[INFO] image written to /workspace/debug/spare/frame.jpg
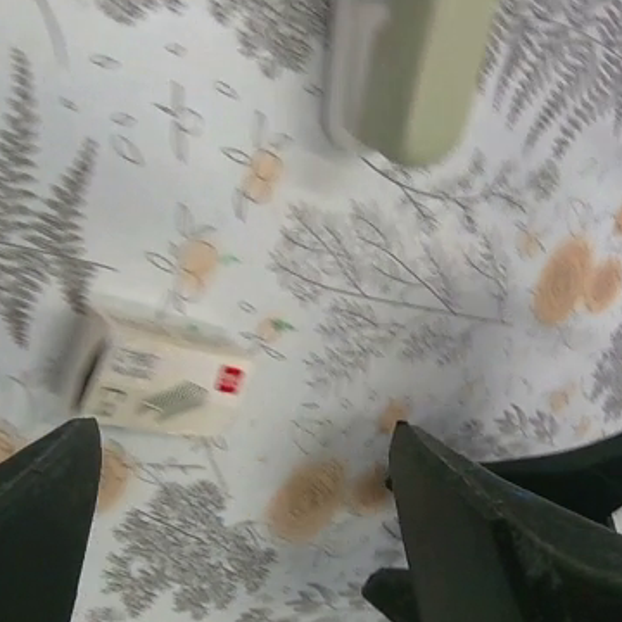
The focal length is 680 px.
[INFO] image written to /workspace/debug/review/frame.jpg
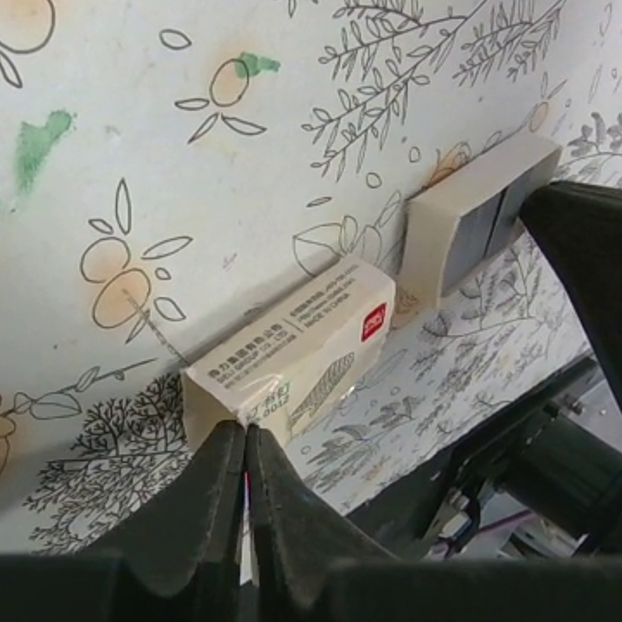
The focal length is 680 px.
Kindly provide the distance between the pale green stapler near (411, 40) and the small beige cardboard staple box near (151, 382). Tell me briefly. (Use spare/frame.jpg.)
Just about 121 millimetres.
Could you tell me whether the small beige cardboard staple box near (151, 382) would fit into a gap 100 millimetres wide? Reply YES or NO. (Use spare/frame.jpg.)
YES
